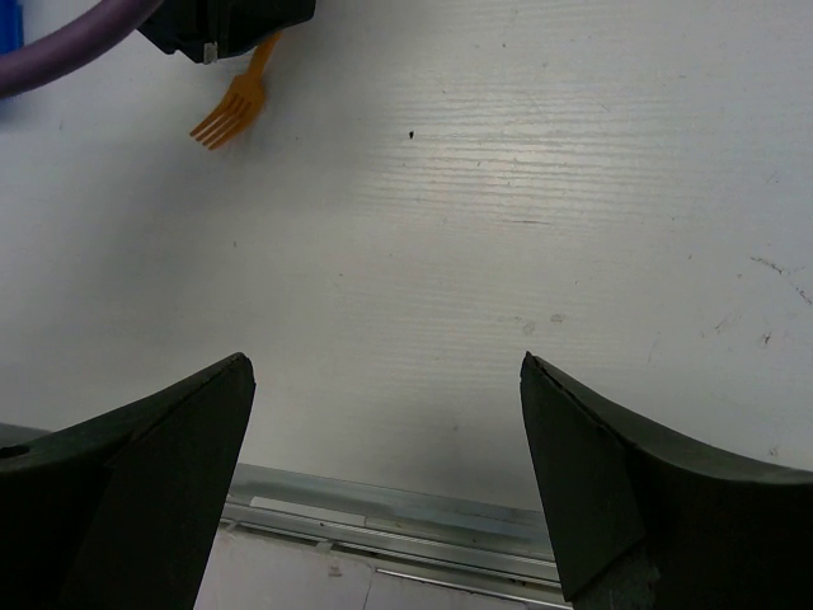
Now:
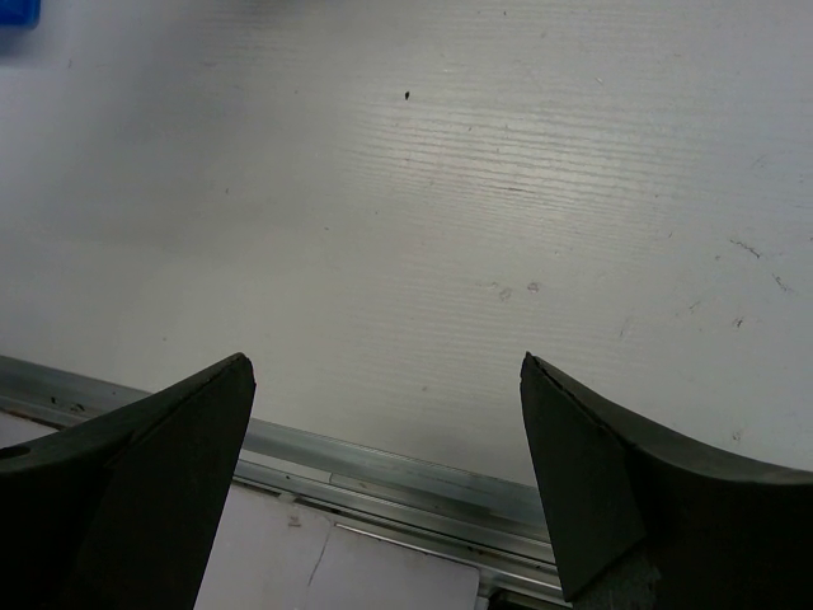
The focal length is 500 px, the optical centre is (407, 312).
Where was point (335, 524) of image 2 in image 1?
[376, 569]
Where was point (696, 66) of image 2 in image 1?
[702, 86]
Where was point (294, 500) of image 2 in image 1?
[331, 547]
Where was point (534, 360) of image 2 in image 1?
on the gripper
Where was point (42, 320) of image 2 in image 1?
[57, 386]
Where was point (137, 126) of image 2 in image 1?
[137, 183]
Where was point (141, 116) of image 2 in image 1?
[140, 172]
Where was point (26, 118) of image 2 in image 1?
[22, 183]
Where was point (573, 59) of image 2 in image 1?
[577, 87]
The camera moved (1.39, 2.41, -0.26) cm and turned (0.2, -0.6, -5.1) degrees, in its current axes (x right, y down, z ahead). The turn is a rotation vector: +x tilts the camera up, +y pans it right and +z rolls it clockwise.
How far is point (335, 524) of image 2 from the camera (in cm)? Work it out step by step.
In image 1: (376, 569)
Lens distortion: small
With the camera's turn undone = (376, 569) rotated by (-0.2, 0.6, 5.1) degrees = (358, 567)
Disparity in y = 567 - 524 = 43 px
Pixels from centre = 567 - 312 = 255 px
Depth = (focal length * move down - pixels from centre * move ahead) / disparity = (500 * 2.41 - 255 * (-0.26)) / 43 = (1205 - (-66.3)) / 43 = 1271.3 / 43 = 29.6 cm
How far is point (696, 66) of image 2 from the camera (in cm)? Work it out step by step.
In image 1: (702, 86)
Lens distortion: small
With the camera's turn undone = (702, 86) rotated by (-0.2, 0.6, 5.1) degrees = (728, 114)
Disparity in y = 114 - 66 = 48 px
Pixels from centre = 114 - 312 = -198 px
Depth = (focal length * move down - pixels from centre * move ahead) / disparity = (500 * 2.41 - (-198) * (-0.26)) / 48 = (1205 - 51.48) / 48 = 1153.52 / 48 = 24.0 cm
